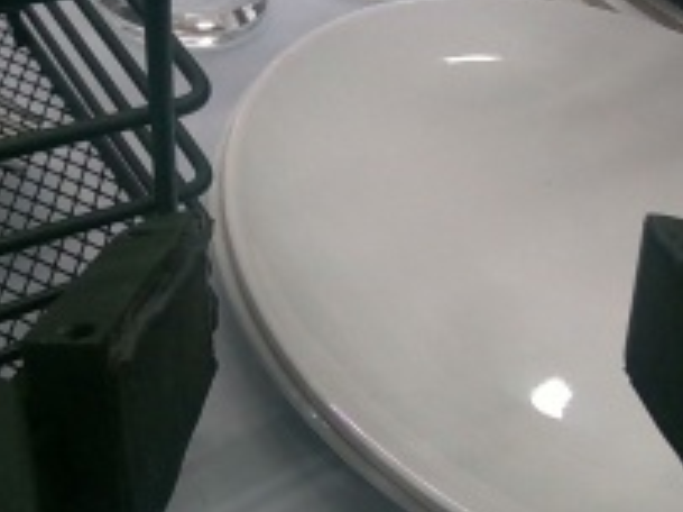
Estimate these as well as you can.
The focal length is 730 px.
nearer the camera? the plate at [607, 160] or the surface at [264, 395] the surface at [264, 395]
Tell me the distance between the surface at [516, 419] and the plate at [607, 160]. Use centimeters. roughly 10.5 centimeters
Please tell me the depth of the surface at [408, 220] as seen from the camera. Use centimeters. roughly 19.3 centimeters
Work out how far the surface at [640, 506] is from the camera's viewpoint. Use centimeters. roughly 14.3 centimeters
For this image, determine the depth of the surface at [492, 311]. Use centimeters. roughly 17.6 centimeters
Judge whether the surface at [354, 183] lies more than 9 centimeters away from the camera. yes
